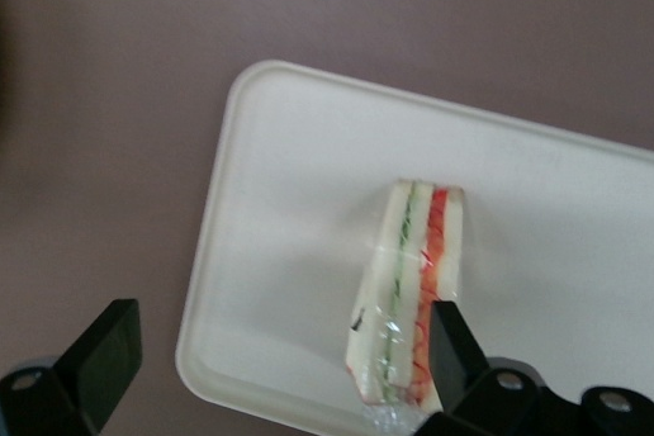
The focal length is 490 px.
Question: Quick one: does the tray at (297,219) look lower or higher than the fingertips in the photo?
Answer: higher

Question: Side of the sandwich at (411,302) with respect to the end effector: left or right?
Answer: right

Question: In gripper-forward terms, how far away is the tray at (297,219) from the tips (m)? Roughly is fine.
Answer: 0.20

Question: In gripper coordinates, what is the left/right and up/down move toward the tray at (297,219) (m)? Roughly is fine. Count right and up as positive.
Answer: -0.01, -0.03

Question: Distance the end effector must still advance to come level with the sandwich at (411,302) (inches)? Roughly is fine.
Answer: 5

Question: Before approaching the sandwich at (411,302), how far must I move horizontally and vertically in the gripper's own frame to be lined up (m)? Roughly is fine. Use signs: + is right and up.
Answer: 0.06, -0.06

